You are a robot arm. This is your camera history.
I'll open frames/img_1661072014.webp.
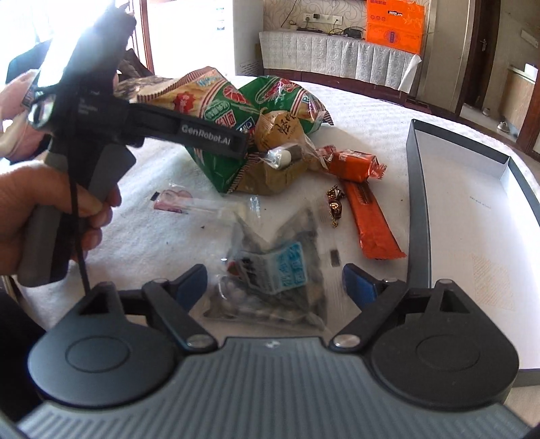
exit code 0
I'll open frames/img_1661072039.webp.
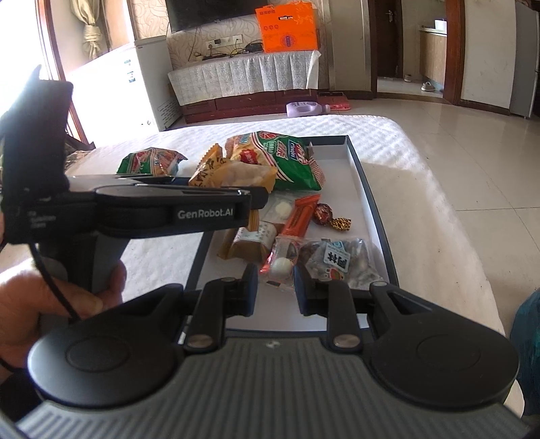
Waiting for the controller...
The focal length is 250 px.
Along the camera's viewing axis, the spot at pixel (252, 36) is 191.0 cm out.
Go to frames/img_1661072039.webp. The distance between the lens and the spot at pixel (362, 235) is 26.3 cm.
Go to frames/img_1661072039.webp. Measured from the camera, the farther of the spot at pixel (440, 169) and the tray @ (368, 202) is the spot at pixel (440, 169).
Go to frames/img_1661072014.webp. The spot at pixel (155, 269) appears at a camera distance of 17.1 cm.
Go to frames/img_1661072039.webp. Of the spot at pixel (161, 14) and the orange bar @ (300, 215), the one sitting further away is the spot at pixel (161, 14).
